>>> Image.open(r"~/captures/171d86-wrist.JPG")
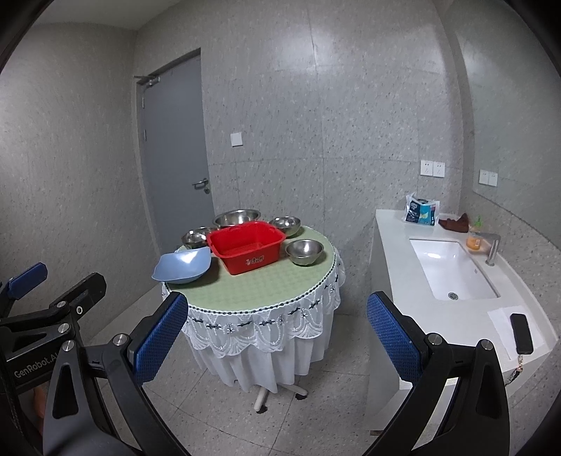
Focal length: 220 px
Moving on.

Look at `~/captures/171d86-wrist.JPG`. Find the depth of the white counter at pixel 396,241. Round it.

Around 82cm

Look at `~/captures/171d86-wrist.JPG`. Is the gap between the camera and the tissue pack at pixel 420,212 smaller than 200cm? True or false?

True

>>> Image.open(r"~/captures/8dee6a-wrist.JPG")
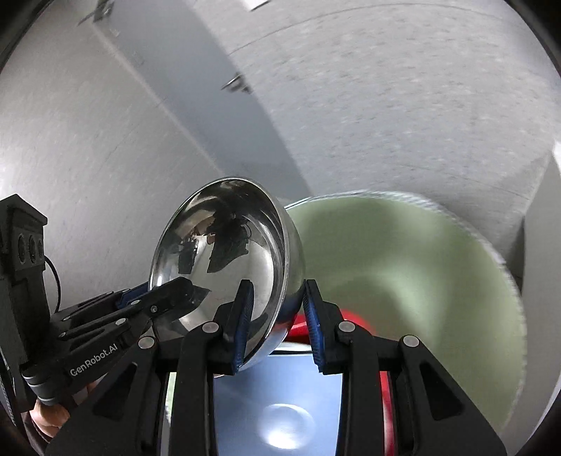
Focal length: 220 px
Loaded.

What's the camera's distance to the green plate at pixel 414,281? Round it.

Around 21cm

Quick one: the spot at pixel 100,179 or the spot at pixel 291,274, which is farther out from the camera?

The spot at pixel 100,179

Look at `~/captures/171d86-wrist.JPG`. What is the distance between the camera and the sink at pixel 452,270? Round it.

Around 69cm

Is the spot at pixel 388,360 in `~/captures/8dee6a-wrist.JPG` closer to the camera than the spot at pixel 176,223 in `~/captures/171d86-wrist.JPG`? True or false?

True

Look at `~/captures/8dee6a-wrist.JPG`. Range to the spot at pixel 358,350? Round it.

Around 6cm

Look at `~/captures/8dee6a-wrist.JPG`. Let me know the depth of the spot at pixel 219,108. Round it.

Around 107cm

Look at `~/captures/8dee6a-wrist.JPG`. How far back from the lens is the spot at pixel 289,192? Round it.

Around 156cm

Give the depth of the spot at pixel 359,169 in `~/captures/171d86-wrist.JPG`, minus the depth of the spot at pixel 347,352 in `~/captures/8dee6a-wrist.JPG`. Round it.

107cm

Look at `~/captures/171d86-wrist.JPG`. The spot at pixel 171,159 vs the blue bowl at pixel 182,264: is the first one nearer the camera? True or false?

False

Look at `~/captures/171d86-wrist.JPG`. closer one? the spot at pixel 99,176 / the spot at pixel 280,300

The spot at pixel 280,300

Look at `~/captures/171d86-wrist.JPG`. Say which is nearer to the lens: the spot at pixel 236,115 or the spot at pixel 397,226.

The spot at pixel 397,226

